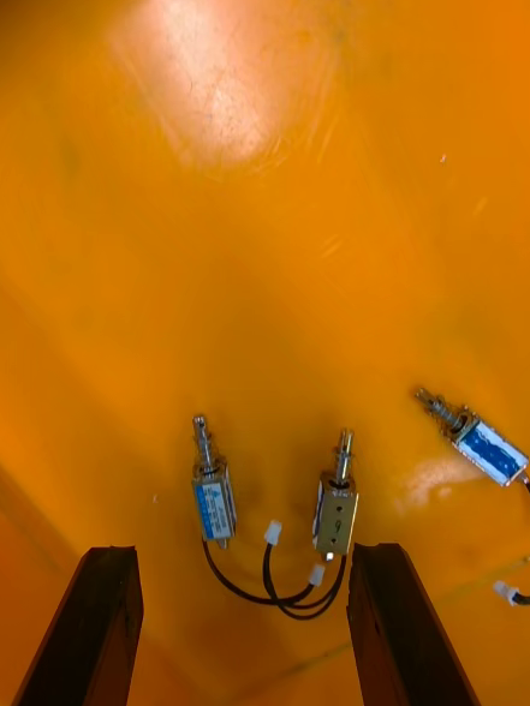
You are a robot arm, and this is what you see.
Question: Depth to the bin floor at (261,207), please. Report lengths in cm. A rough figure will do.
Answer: 17 centimeters

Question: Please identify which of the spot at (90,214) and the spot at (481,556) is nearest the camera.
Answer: the spot at (90,214)

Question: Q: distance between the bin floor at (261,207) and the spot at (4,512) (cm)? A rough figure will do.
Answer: 16 centimeters

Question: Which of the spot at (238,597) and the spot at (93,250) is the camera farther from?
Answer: the spot at (238,597)

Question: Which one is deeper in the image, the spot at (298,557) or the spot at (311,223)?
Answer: the spot at (298,557)

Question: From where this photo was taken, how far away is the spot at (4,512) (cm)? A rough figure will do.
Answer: 19 centimeters

